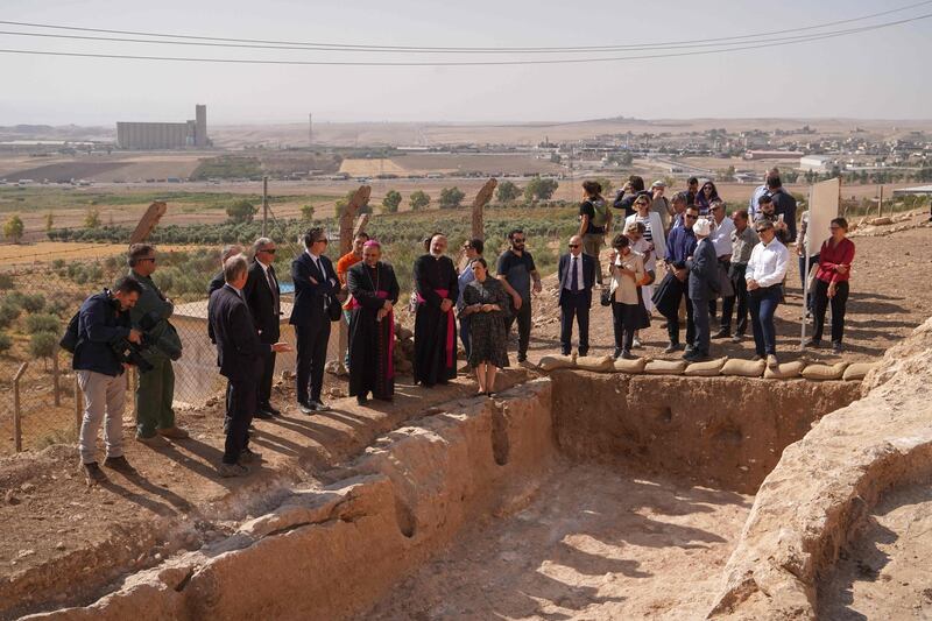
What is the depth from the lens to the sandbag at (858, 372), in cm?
1035.9
